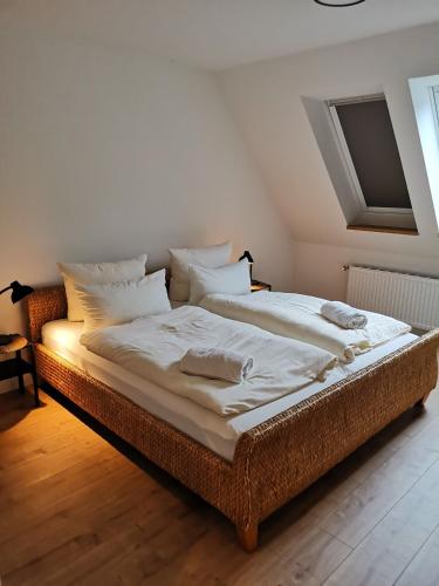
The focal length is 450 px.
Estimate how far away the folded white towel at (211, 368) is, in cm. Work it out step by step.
Edges: (182, 357), (250, 370)
True size: about 33.1 cm
Size in the image = sqrt((250 - 182)^2 + (370 - 357)^2) = 69 px
Depth = focal length * true size / size in the image = 450 * 33.1 / 69 = 215.9 cm
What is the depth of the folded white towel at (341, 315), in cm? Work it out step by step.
Edges: (321, 305), (365, 325)
True size: about 30.9 cm
Size in the image = sqrt((365 - 321)^2 + (325 - 305)^2) = 48 px
Depth = focal length * true size / size in the image = 450 * 30.9 / 48 = 289.7 cm
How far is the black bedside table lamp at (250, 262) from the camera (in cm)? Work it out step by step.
Edges: (239, 257), (252, 278)
True size: about 22.6 cm
Size in the image = sqrt((252 - 239)^2 + (278 - 257)^2) = 25 px
Depth = focal length * true size / size in the image = 450 * 22.6 / 25 = 406.8 cm
